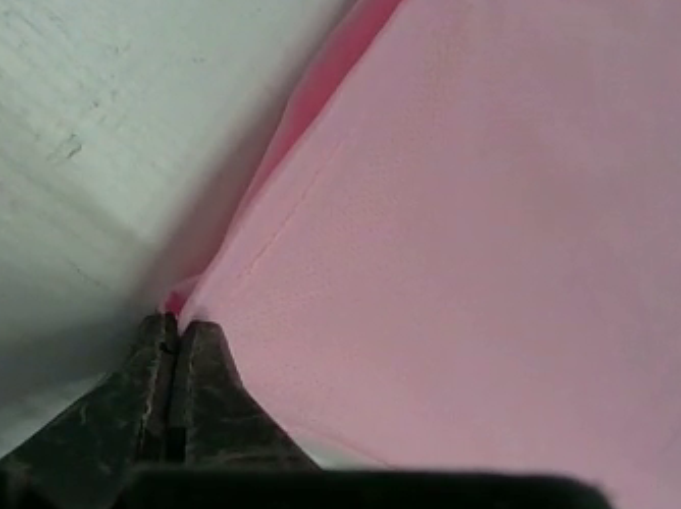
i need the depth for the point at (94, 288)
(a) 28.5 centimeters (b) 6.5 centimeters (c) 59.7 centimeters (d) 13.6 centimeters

d

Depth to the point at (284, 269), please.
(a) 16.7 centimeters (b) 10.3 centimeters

a

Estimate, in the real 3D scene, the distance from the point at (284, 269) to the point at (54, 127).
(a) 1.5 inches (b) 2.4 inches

b

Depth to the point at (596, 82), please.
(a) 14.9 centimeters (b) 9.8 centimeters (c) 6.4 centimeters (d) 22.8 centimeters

d

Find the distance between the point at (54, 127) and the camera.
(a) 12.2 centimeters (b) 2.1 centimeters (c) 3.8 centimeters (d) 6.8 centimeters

a

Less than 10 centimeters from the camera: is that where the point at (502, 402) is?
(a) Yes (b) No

b

